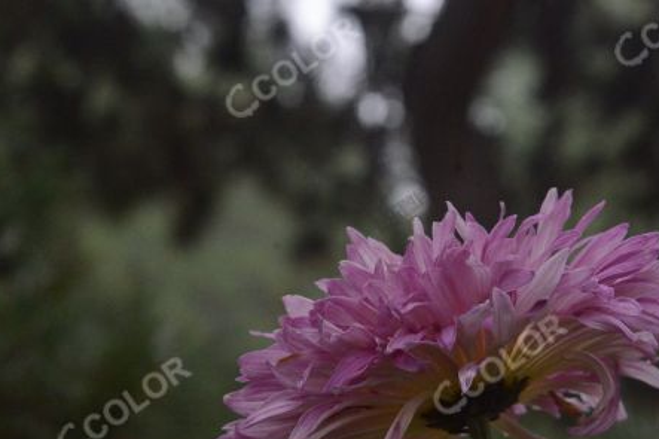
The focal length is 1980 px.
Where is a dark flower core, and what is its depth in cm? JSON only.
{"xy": [475, 407], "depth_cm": 51.4}
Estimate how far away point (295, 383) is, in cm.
50.8
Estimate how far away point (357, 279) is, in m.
0.500
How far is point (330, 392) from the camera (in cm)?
49.8
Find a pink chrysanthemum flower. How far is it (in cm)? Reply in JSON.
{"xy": [452, 356], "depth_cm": 50.2}
